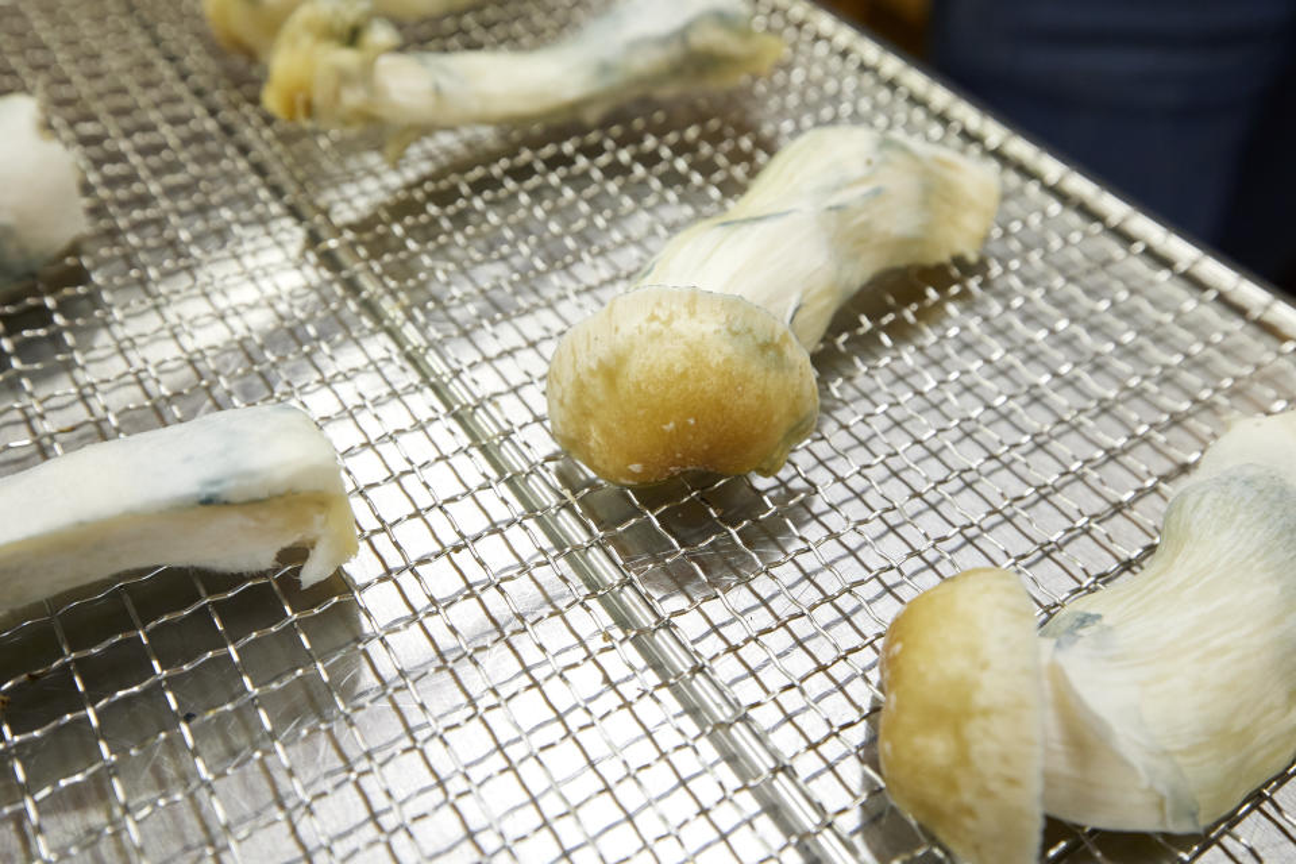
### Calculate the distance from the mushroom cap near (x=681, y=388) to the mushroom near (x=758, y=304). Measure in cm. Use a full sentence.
The actual distance between the mushroom cap near (x=681, y=388) and the mushroom near (x=758, y=304) is close to 3.3 cm.

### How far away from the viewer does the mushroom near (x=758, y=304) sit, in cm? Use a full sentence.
The estimated depth of the mushroom near (x=758, y=304) from the camera is 26.9 cm.

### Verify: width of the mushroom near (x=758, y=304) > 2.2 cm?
yes

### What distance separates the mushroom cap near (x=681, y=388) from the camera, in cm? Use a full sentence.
The camera is separated from the mushroom cap near (x=681, y=388) by 24.2 cm.

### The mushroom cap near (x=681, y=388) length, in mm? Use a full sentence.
Physically, the mushroom cap near (x=681, y=388) is about 39 mm in length.

